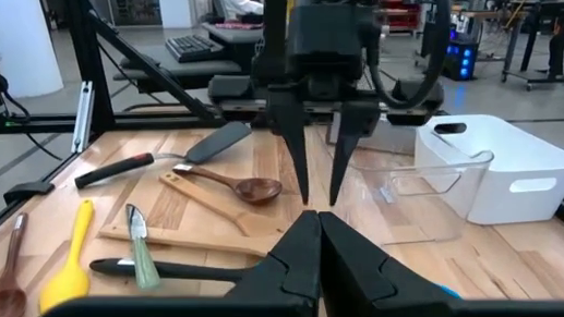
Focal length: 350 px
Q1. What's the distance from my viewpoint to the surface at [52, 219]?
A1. 46.5 centimetres.

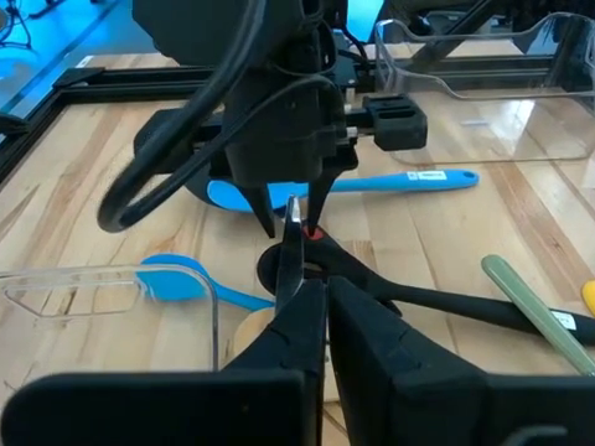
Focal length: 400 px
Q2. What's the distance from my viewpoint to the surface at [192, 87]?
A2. 58.3 centimetres.

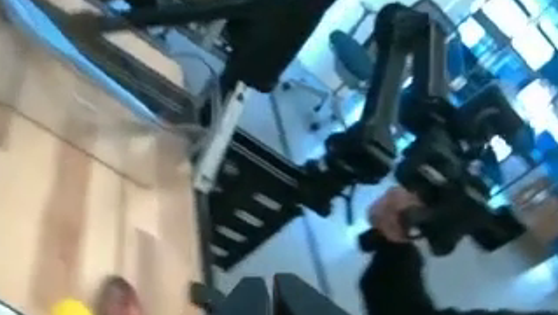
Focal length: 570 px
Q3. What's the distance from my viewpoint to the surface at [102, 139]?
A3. 61.1 centimetres.

